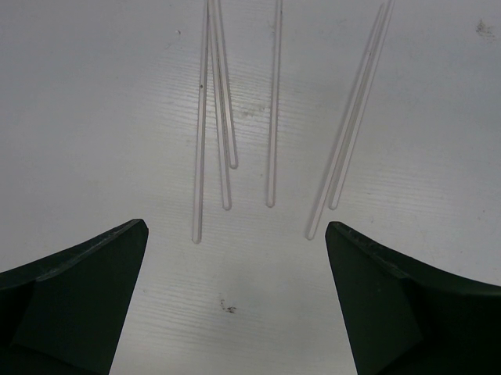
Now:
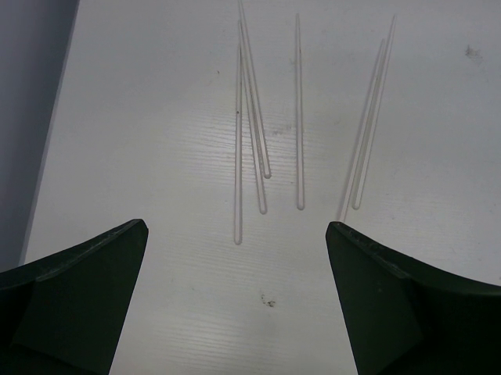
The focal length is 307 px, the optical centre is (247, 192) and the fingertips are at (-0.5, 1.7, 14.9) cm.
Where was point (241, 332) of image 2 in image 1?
[197, 338]
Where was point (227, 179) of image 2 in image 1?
[186, 168]
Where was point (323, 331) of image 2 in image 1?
[286, 339]
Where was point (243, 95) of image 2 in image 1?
[208, 65]
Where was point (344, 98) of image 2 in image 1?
[330, 76]
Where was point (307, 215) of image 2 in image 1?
[276, 213]
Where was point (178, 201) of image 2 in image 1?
[129, 191]
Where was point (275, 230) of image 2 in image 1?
[239, 229]
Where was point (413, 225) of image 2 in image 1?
[394, 230]
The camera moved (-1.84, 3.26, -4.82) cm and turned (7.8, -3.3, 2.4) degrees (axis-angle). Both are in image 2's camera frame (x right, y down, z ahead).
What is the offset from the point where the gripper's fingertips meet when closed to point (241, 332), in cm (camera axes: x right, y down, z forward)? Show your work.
Same point in image 1: (197, 338)
Lens distortion: small
Corrected for the turn = (197, 338) rotated by (-7.8, 3.3, -2.4) degrees = (219, 394)
Shift in y = 394 - 332 = 62 px
Pixels from centre = 394 - 192 = 202 px
Depth = (focal length · move down - pixels from centre · move ahead) / shift = (307 · 3.26 - 202 · (-4.82)) / 62 = (1000.82 - (-973.64)) / 62 = 1974.46 / 62 = 31.8 cm
Right of the camera = (x - centre x) · depth / focal length = (241 - 247) · 31.8 / 307 = -0.6 cm
Down from the camera = (y - centre y) · depth / focal length = (332 - 192) · 31.8 / 307 = 14.5 cm
From the fingertips = (right, down, depth) - fingertips = (-0.6, 14.5, 31.8) - (-0.5, 1.7, 14.9) = (-0.1, 12.8, 16.9) cm
Would closing now pinch that exact spot? no
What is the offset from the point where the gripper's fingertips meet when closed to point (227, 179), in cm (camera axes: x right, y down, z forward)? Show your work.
Same point in image 1: (186, 168)
Lens distortion: small
Corrected for the turn = (186, 168) rotated by (-7.8, 3.3, -2.4) degrees = (204, 212)
Shift in y = 212 - 179 = 33 px
Pixels from centre = 212 - 192 = 20 px
Depth = (focal length · move down - pixels from centre · move ahead) / shift = (307 · 3.26 - 20 · (-4.82)) / 33 = (1000.82 - (-96.4)) / 33 = 1097.22 / 33 = 33.2 cm
Right of the camera = (x - centre x) · depth / focal length = (227 - 247) · 33.2 / 307 = -2.2 cm
Down from the camera = (y - centre y) · depth / focal length = (179 - 192) · 33.2 / 307 = -1.4 cm
From the fingertips = (right, down, depth) - fingertips = (-2.2, -1.4, 33.2) - (-0.5, 1.7, 14.9) = (-1.7, -3.1, 18.3) cm
Would closing now pinch that exact spot? no
